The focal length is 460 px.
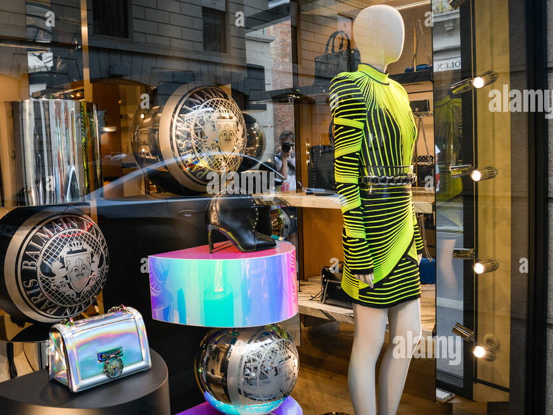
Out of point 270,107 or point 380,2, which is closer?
point 380,2

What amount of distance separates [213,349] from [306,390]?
1.89ft

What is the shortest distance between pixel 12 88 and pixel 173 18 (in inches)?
25.6

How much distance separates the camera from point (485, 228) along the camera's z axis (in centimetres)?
161

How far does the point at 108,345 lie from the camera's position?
1.09 metres

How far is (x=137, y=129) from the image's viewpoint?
146 centimetres

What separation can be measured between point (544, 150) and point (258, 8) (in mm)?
1043

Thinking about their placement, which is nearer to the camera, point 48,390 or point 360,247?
point 48,390

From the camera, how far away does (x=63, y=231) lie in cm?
113

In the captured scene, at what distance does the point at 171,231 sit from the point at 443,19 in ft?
3.66

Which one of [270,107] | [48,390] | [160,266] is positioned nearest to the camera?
[48,390]

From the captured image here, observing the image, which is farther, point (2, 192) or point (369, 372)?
point (369, 372)

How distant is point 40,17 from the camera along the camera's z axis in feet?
5.24

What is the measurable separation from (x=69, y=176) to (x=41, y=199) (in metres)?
0.09

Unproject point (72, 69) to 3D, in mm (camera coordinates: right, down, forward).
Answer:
(-756, -513, 1652)

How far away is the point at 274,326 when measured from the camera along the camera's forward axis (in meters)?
1.40

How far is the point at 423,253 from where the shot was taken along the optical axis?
1521mm

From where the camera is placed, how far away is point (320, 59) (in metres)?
1.53

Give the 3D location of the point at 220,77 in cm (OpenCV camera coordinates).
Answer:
(-21, -48, 170)

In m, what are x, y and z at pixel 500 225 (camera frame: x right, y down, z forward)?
(0.74, 0.06, 1.60)

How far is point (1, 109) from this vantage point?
106 cm

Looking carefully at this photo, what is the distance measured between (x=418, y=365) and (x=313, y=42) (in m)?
1.11

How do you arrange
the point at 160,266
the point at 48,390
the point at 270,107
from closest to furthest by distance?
the point at 48,390, the point at 160,266, the point at 270,107
